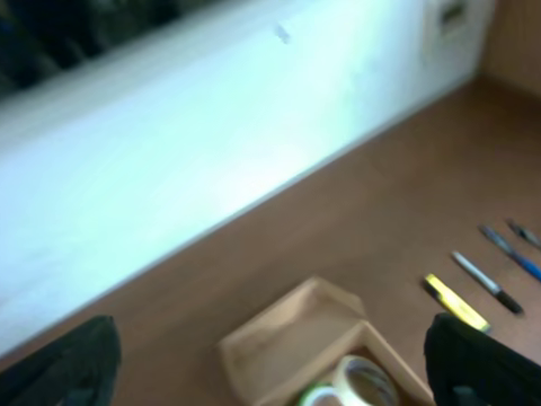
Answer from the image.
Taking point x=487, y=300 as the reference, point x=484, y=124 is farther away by 24.9 centimetres.
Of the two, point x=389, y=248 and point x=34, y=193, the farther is point x=389, y=248.
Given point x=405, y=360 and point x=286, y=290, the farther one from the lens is point x=286, y=290.
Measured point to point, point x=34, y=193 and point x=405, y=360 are 61.3 centimetres apart.
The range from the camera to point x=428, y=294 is 60.9 centimetres.
